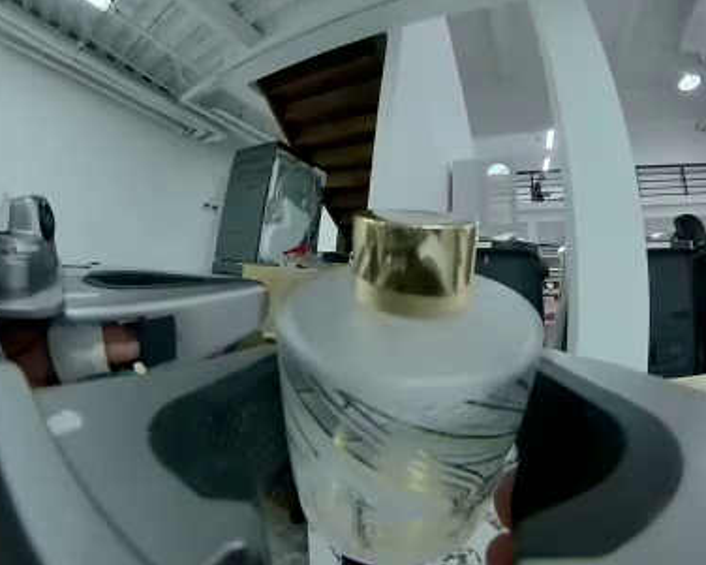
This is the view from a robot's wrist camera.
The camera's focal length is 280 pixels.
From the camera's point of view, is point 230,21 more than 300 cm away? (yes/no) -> no
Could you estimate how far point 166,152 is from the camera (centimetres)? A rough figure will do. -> 283 cm, roughly.
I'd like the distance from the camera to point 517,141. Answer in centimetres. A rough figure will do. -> I'd estimate 510 cm.
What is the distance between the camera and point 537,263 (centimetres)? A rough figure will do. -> Around 104 cm.
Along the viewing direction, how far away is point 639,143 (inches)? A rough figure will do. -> 127 in or so.
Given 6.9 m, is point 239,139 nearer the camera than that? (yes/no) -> yes
